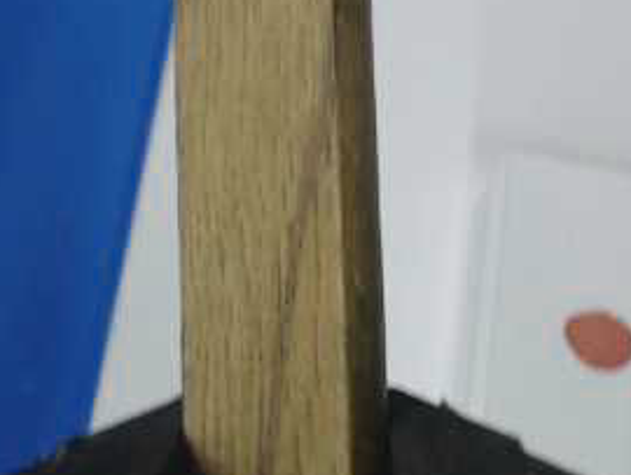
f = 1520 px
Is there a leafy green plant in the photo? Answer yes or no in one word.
No
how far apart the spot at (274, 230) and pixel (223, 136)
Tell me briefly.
It comes to 1.0 cm.
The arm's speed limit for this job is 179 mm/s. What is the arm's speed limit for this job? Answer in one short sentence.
The arm's speed limit is 179 mm/s.
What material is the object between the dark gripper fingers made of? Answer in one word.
Wood
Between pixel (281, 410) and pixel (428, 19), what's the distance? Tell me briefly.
Estimated: 30.1 cm.
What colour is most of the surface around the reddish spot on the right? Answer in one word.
White
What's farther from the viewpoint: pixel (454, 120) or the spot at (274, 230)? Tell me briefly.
My answer is pixel (454, 120).
